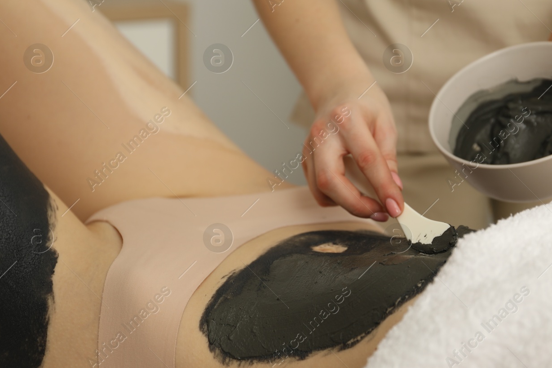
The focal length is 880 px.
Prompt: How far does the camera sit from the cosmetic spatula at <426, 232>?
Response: Roughly 644 millimeters

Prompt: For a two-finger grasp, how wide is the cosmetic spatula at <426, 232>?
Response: Roughly 23 millimeters

